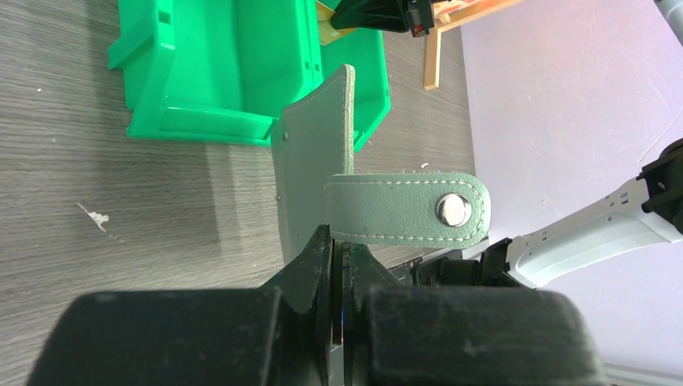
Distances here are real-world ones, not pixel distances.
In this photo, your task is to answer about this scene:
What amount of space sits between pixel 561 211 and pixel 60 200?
0.842 meters

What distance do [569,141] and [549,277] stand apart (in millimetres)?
406

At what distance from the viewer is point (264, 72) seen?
0.300 meters

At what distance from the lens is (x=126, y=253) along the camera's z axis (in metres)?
0.234

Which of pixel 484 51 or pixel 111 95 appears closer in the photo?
pixel 111 95

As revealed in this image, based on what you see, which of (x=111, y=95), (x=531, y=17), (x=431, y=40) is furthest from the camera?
(x=531, y=17)

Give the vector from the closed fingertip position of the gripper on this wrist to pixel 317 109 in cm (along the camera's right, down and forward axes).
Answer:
(-0.8, -5.5, 0.2)

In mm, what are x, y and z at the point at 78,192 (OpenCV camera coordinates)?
(-164, -2, 216)

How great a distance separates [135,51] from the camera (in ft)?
0.684

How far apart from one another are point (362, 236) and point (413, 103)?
536 millimetres

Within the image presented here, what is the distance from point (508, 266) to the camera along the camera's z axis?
1.621ft

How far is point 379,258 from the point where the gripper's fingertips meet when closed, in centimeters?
33.7

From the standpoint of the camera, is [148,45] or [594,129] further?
[594,129]

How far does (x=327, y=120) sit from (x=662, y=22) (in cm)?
83.1

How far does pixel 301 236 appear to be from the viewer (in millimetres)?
186

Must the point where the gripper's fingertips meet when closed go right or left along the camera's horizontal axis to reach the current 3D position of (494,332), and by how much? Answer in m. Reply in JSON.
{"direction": "right", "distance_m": 0.016}

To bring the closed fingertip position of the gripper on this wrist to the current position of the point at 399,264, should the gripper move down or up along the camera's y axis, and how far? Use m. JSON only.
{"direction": "down", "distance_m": 0.085}

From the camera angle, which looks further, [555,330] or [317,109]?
[317,109]

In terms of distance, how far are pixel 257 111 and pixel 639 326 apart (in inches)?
32.63

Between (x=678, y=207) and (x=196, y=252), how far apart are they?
0.435m

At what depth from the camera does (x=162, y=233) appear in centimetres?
25.4

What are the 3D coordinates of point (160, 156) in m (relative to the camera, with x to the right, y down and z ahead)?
(-0.134, -0.029, 0.257)

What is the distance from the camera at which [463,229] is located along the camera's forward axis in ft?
0.322

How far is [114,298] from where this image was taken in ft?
0.110

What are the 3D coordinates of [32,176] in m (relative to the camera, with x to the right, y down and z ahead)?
(-0.179, -0.011, 0.199)

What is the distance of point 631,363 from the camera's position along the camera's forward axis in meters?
0.689

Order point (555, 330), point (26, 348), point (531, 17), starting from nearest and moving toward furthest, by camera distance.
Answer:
point (555, 330)
point (26, 348)
point (531, 17)
